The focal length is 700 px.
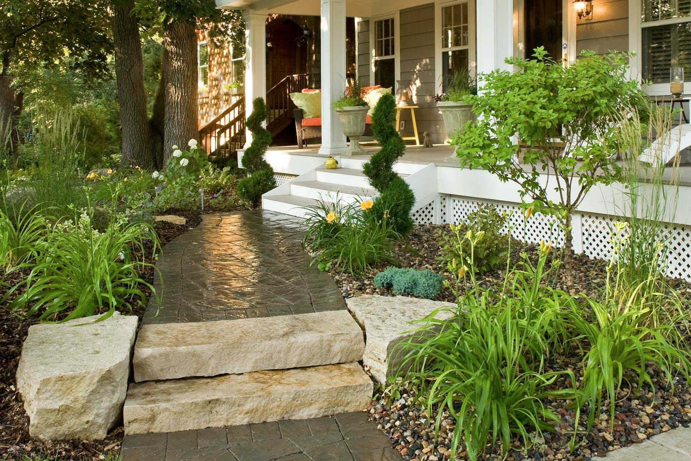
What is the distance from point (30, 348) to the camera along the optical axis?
3579mm

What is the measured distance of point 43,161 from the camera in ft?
18.3

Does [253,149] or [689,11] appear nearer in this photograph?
[689,11]

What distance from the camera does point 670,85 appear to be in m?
7.53

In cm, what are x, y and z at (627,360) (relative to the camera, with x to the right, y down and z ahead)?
(140, 64, 345)

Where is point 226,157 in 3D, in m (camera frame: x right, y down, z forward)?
(-2.25, -1.38, 13.15)

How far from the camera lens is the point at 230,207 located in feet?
31.0

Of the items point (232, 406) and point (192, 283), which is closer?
point (232, 406)

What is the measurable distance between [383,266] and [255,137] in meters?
5.46

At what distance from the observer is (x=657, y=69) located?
311 inches

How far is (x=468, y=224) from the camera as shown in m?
6.35

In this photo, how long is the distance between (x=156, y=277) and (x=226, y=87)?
12006 millimetres

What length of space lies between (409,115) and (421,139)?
0.50 m

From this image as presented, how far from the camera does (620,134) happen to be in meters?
4.32

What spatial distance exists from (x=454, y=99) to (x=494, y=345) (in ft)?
15.3

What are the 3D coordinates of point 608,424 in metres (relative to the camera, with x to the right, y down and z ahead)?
(1.20, 0.89, 3.18)

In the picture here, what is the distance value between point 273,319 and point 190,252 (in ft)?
7.75

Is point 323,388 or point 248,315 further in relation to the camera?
point 248,315

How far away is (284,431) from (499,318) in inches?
47.5

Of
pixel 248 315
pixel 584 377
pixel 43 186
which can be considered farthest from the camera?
pixel 43 186

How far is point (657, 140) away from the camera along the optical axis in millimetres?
3823

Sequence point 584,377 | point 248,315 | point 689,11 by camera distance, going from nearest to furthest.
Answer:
point 584,377 → point 248,315 → point 689,11

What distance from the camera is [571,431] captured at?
3.11 meters
